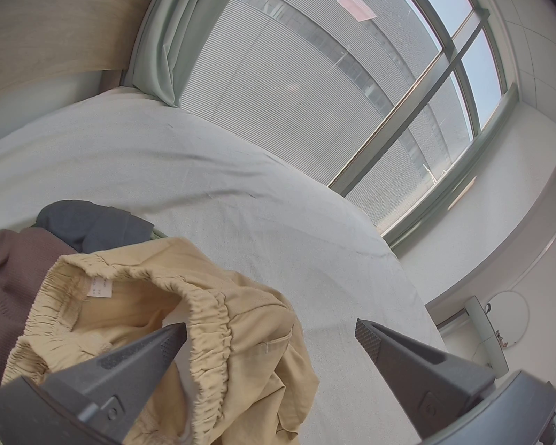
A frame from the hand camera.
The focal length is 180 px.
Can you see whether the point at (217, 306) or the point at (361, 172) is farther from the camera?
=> point at (361, 172)
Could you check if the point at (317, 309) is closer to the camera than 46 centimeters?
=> yes
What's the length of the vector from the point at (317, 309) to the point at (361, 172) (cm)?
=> 126.0
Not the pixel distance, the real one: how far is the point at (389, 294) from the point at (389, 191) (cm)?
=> 126.1
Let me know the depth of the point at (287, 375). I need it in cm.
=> 15.0
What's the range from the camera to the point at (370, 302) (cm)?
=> 49.0
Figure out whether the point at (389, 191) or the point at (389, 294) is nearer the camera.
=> point at (389, 294)
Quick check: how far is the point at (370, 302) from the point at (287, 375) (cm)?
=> 44.6
